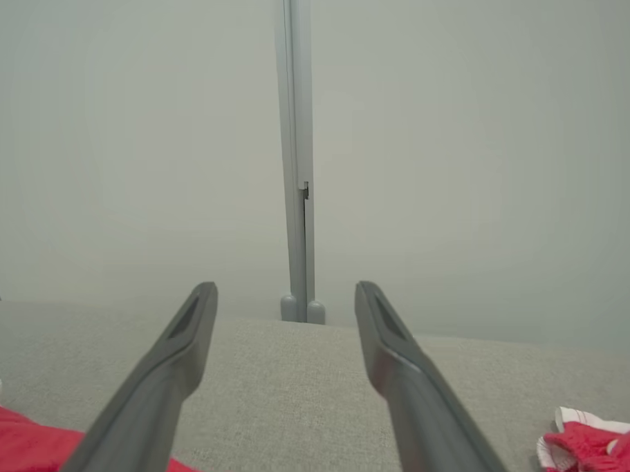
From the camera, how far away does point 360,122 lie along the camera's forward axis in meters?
0.620

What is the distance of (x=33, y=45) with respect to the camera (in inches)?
26.90

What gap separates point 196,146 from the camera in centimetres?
70.0

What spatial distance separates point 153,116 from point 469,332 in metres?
0.787

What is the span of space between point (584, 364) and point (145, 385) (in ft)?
1.522

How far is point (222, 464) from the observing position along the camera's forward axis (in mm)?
237

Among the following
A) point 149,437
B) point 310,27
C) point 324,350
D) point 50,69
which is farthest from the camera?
point 50,69

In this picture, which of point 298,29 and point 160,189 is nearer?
point 298,29

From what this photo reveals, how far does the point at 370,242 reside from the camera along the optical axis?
69.0 cm

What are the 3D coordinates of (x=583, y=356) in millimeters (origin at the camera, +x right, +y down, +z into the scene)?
(301, 135, 397)

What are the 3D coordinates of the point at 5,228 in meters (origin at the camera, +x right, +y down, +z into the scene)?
(-0.866, -0.025, 0.860)

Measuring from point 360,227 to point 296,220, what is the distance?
135 millimetres

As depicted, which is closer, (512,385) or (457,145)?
(512,385)

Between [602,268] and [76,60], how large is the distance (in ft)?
3.563

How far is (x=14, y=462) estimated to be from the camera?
186mm

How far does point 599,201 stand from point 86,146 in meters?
1.005

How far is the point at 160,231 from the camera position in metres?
0.781

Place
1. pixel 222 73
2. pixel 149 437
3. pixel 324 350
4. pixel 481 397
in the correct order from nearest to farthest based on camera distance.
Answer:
pixel 149 437 → pixel 481 397 → pixel 324 350 → pixel 222 73

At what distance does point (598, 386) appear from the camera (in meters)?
0.341

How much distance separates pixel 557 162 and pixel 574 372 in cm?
36.3

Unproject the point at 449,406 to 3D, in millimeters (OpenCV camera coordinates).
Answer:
(26, 33, 66)

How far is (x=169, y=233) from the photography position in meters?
0.778

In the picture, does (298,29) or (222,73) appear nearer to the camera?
(298,29)
